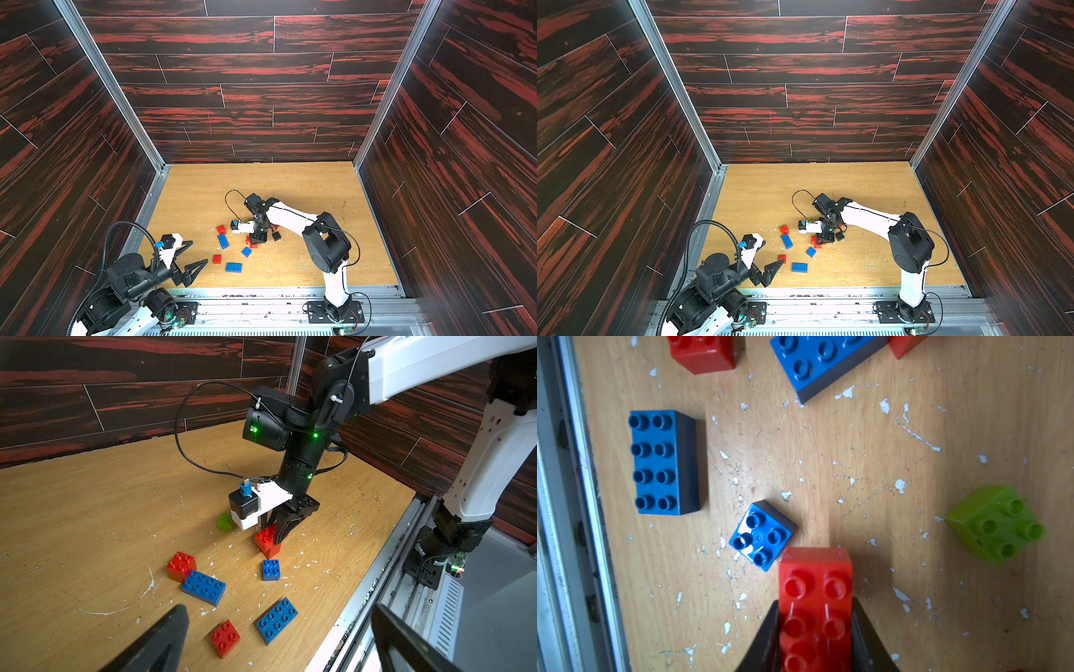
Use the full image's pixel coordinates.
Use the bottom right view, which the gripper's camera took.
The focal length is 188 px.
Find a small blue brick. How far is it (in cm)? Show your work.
Position in the image: (762, 534)
Edges: (745, 556), (778, 512)
Size in pixels = √((778 − 745)² + (556 − 512)²) = 55 px
True size ≈ 3.4 cm
Distance from the camera = focal length × true size / size in pixels = 188 × 3.4 / 55 = 11.6 cm
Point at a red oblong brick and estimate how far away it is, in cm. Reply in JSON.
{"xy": [814, 577], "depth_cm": 7.6}
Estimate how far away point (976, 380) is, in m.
0.11
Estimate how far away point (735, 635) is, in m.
0.15
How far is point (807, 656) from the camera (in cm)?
7.3
